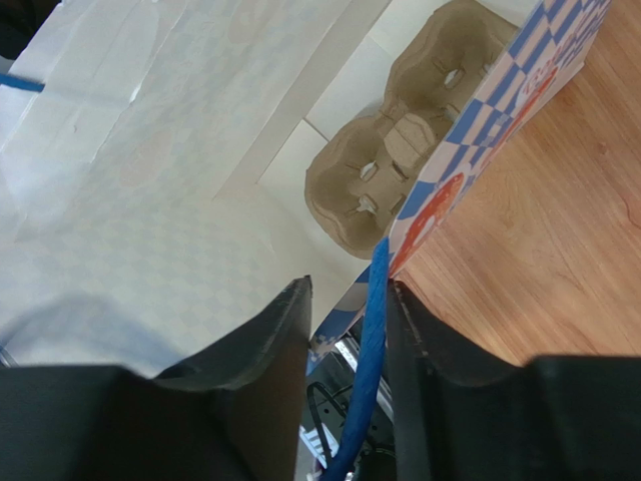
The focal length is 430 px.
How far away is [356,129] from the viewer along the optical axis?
0.351 metres

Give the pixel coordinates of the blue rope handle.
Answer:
[374,330]

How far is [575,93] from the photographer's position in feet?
1.040

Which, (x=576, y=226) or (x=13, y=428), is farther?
(x=576, y=226)

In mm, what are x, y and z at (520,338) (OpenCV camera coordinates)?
(182, 89, 381)

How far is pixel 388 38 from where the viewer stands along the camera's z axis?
36.7cm

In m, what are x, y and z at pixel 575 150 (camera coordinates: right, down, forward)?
(0.202, -0.071, 0.326)

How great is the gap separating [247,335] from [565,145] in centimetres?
32.8

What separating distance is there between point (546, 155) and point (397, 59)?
14.3 centimetres

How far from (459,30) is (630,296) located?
0.252m

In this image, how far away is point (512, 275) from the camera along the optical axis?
37.1cm

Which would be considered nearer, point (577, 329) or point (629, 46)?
point (629, 46)

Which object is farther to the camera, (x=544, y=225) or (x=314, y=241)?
(x=314, y=241)

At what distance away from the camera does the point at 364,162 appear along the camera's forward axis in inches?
13.91

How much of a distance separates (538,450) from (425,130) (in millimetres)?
316

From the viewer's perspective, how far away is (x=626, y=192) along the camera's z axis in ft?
1.043

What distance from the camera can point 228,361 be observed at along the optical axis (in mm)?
80

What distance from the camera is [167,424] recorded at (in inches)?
1.60
